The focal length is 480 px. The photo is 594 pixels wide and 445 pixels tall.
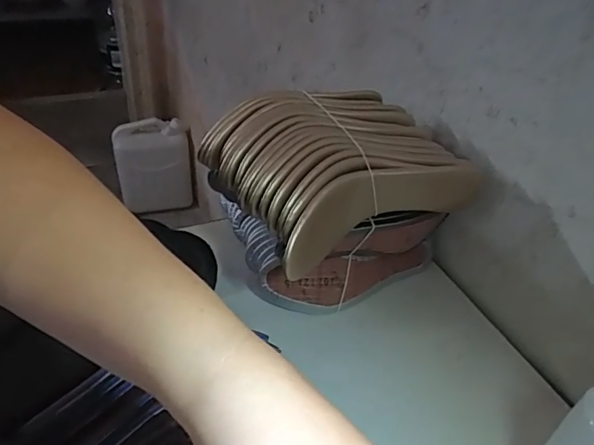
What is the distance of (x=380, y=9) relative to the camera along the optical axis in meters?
0.598

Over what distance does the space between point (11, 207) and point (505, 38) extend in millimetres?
417

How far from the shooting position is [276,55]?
3.025ft

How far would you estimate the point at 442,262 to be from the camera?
0.580 metres

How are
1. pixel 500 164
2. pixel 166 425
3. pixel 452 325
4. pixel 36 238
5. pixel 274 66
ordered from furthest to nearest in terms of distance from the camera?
pixel 274 66
pixel 452 325
pixel 500 164
pixel 166 425
pixel 36 238

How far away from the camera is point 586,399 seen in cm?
31.7

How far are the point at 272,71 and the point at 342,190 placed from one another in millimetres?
653

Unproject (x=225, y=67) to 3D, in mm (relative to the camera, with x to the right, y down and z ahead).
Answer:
(-201, -435, 1337)

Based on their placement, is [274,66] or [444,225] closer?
[444,225]

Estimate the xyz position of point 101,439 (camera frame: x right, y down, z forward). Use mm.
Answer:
(-153, 169, 370)

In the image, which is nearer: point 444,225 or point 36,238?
point 36,238

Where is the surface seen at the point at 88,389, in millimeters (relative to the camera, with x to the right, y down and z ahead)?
(-173, 139, 396)

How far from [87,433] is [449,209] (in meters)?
0.377

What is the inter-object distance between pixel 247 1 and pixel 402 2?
0.563m

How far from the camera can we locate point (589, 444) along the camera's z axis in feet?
1.022

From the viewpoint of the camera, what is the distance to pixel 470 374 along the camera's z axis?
0.476 m

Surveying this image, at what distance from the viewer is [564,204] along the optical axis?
1.388 ft

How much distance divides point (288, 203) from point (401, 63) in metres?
0.313

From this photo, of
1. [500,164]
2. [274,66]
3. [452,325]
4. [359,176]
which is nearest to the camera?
[359,176]

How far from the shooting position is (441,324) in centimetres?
52.3

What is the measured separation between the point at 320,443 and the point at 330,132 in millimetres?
331

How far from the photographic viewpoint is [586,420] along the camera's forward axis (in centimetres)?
31.3

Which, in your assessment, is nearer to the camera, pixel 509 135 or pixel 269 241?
pixel 509 135
